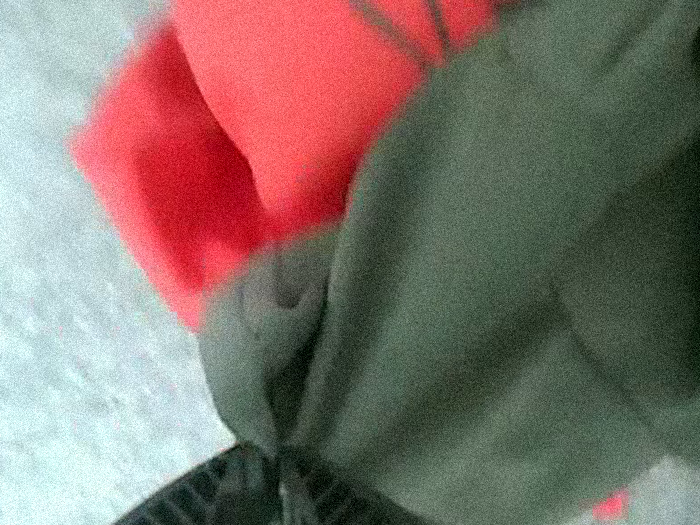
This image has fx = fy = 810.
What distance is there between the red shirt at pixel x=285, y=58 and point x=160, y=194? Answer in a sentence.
The red shirt at pixel x=285, y=58 and point x=160, y=194 sit about 4.4 cm from each other.

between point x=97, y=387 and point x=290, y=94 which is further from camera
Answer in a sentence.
Between point x=97, y=387 and point x=290, y=94, the one lying at greater depth is point x=97, y=387.

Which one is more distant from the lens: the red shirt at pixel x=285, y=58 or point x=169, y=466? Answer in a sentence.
Comparing the red shirt at pixel x=285, y=58 with point x=169, y=466, the object at greater depth is point x=169, y=466.

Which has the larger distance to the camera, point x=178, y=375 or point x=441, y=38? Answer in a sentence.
When point x=178, y=375 and point x=441, y=38 are compared by camera distance, the farther is point x=178, y=375.

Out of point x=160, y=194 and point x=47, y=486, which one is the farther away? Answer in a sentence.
Of point x=160, y=194 and point x=47, y=486, the more remote from the camera is point x=47, y=486.

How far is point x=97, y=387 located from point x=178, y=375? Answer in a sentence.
As the crow flies, point x=97, y=387 to point x=178, y=375 is 2.6 cm.

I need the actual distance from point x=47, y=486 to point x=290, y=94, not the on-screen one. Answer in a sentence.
As the crow flies, point x=47, y=486 to point x=290, y=94 is 14.9 cm.

